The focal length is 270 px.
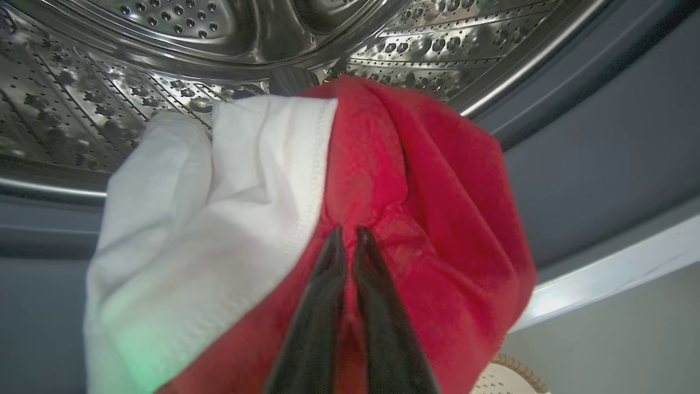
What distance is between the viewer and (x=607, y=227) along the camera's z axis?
0.102 m

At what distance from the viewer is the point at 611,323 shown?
0.492 metres

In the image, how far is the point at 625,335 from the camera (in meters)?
0.479

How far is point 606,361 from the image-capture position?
0.448 metres

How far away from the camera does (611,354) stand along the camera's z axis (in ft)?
1.499

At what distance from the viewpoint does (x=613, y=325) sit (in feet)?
1.602

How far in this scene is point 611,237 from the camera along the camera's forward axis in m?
0.101

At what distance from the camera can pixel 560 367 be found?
0.437 metres

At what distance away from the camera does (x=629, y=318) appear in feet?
1.638
